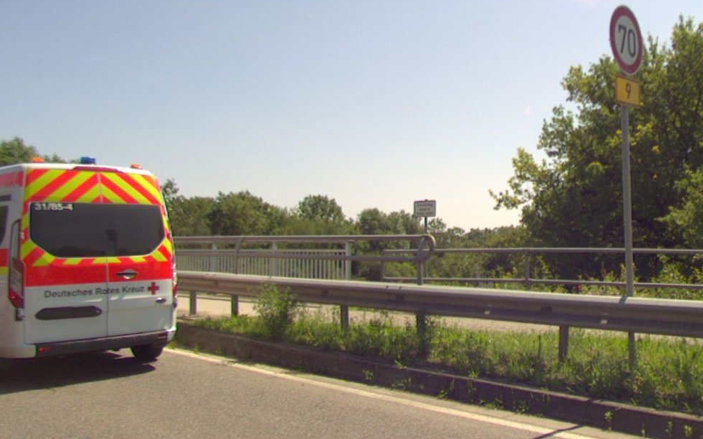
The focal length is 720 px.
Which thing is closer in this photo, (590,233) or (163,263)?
(163,263)

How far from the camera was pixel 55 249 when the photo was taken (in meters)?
7.10

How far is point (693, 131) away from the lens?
2371 cm

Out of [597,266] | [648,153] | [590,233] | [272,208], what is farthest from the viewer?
[272,208]

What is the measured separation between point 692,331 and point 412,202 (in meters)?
9.03

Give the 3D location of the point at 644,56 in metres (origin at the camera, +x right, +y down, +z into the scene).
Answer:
(2.57, -1.39, 6.00)

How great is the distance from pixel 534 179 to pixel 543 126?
6161mm

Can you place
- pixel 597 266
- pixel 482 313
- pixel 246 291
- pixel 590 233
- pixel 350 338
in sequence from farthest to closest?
1. pixel 590 233
2. pixel 597 266
3. pixel 246 291
4. pixel 350 338
5. pixel 482 313

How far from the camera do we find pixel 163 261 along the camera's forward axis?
24.7ft

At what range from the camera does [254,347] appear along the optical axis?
9.43 meters

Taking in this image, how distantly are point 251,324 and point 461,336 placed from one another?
3587mm

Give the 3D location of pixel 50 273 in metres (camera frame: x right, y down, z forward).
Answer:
(-2.68, 0.48, 7.10)

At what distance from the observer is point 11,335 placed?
7.46 m

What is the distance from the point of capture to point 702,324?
17.7 ft

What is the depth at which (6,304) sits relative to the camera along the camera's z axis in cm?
760

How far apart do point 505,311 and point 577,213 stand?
56.8 feet

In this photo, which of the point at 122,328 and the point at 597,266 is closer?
the point at 122,328

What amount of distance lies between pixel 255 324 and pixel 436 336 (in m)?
3.57

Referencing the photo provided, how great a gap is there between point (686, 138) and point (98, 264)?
22.5m

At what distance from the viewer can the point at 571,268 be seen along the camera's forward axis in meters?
24.8

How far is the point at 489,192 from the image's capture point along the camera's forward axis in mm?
24028

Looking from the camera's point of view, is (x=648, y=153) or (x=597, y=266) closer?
(x=648, y=153)

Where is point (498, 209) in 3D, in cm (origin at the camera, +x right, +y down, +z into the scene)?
(495, -32, 2370)
